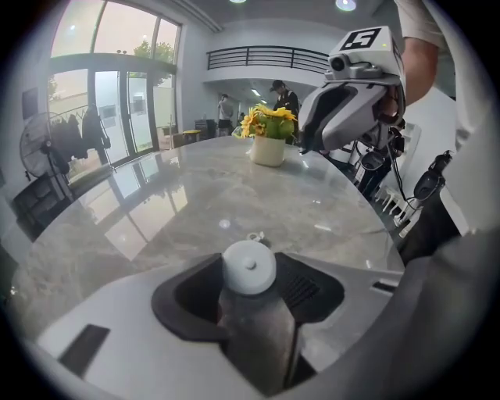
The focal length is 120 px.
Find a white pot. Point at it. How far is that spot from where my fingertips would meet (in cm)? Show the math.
Where the fingertips would meet: at (256, 252), depth ≈ 11.0 cm
White pot: at (268, 151), depth ≈ 31.8 cm
Ahead = object depth - fingertip depth = 31.8 - 11.0 = 20.8 cm
Right of the fingertips ≈ 4.9 cm
Down from the fingertips ≈ -18.4 cm
Straight-line distance = √(ahead² + right² + down²) = √(20.8² + 4.9² + (-18.4)²) = 28.2 cm
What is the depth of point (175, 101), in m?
2.994
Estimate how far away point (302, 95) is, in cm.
367.7
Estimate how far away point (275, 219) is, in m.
0.161
